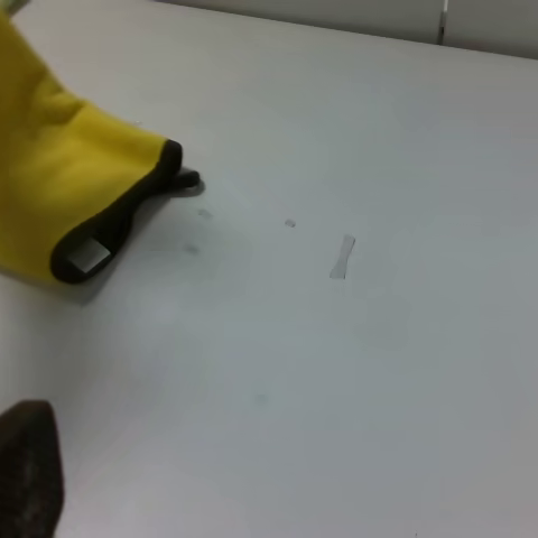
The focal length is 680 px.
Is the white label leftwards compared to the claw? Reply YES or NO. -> YES.
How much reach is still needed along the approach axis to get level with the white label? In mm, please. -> 342 mm.
